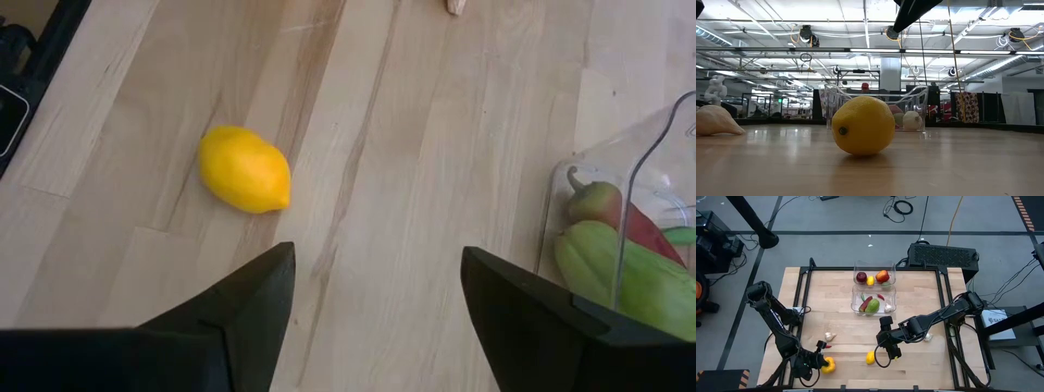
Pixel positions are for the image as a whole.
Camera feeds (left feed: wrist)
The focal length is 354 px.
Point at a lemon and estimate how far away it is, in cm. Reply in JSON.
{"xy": [244, 169], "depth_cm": 21.9}
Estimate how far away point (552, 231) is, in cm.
30.2
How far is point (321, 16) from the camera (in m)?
0.299
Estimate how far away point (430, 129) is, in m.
0.298
